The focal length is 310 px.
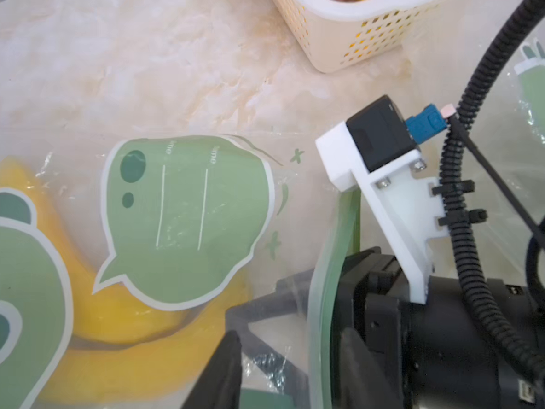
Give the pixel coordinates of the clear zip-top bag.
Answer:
(183, 211)

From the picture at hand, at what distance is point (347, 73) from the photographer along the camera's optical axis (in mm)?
303

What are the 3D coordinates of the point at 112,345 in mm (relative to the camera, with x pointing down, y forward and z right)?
(87, 224, -106)

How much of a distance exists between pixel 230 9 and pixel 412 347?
34.3cm

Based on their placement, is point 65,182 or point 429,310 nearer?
point 429,310

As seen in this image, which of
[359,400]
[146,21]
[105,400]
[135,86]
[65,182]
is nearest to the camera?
[359,400]

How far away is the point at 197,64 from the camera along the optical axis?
1.012 ft

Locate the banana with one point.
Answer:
[136,364]

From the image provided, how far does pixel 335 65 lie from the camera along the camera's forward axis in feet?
0.931

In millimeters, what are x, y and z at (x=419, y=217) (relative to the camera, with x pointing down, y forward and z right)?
(5, 148, 72)

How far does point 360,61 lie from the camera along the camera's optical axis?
0.976ft

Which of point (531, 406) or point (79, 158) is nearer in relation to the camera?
point (531, 406)

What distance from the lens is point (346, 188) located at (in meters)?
0.153

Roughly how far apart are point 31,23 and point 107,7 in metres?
0.076

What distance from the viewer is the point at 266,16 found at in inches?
12.90

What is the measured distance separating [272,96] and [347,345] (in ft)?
0.810

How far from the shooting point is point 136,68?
306 mm

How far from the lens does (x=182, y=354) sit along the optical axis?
22.5cm

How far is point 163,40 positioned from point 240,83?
97mm
